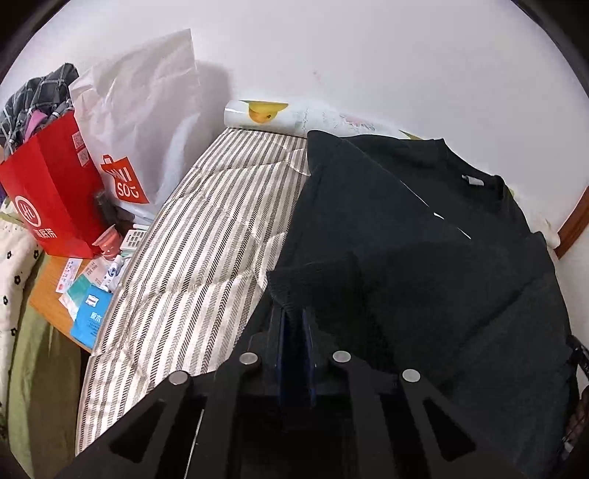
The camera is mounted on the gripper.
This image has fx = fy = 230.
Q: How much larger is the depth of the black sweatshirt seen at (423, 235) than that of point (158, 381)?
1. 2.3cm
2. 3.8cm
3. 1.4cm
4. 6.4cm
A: 4. 6.4cm
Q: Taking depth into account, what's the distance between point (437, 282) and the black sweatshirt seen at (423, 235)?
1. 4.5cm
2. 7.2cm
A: 1. 4.5cm
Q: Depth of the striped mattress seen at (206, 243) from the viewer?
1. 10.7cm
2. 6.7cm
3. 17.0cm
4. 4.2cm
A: 3. 17.0cm
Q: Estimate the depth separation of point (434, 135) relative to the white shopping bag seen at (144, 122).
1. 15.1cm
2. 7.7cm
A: 2. 7.7cm
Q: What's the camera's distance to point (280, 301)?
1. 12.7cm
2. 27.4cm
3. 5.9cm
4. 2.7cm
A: 1. 12.7cm
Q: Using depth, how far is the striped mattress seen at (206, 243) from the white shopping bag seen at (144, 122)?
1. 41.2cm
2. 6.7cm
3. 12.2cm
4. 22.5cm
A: 4. 22.5cm
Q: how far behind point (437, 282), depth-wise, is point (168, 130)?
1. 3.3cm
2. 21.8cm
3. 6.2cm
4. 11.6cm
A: 4. 11.6cm
